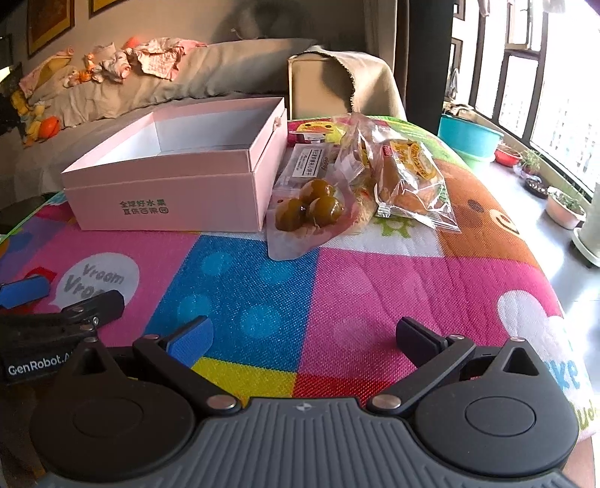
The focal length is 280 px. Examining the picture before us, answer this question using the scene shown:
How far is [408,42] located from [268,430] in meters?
1.107

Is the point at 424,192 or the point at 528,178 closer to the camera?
the point at 424,192

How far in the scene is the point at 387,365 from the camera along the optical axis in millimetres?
135

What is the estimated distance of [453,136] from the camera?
108.8cm

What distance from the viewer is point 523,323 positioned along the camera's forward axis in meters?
0.140

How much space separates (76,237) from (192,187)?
6.25 inches

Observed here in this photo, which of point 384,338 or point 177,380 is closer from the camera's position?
point 177,380

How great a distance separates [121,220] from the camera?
0.211 meters

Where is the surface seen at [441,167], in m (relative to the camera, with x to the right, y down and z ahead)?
(0.175, -0.108, 0.314)

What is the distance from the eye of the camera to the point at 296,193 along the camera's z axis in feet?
0.821

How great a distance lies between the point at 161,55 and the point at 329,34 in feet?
2.751

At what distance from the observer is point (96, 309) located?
0.432ft

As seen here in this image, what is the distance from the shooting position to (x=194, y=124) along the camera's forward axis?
32.8 cm

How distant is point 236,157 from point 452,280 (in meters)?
0.169

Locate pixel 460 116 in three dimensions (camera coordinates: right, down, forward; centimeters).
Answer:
(186.8, -161.9, 266.1)

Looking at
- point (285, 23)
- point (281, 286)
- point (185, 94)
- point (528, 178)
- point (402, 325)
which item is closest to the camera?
point (402, 325)

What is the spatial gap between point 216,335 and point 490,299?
0.179 meters

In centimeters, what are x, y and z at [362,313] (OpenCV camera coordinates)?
(3.5, 3.6, 16.2)

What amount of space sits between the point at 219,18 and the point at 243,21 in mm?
192

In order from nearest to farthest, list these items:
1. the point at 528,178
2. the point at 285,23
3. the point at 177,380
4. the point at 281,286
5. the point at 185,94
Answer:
the point at 177,380 < the point at 281,286 < the point at 285,23 < the point at 185,94 < the point at 528,178

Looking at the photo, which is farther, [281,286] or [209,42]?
[209,42]

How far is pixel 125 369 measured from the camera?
0.075 metres

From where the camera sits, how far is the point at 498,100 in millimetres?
2200
